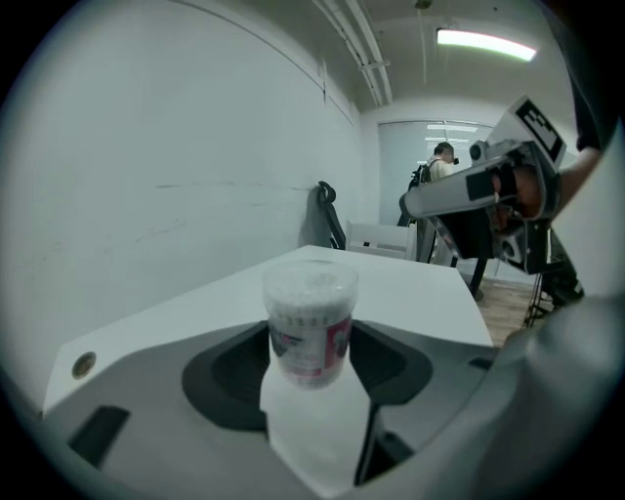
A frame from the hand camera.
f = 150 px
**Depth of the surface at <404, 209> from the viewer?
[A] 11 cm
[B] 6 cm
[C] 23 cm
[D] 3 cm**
[A] 11 cm

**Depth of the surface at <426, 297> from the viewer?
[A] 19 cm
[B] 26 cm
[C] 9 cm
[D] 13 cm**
[B] 26 cm

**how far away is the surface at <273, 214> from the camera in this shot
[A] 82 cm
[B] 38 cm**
[A] 82 cm

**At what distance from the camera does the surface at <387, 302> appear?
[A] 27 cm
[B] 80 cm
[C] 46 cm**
[A] 27 cm

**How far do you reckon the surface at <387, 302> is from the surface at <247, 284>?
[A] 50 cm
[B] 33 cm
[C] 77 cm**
[B] 33 cm

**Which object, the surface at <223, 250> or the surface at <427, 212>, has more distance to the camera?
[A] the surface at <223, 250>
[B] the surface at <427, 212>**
[A] the surface at <223, 250>

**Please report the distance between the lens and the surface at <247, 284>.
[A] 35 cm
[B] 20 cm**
[A] 35 cm

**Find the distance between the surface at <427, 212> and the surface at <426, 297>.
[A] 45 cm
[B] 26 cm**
[B] 26 cm

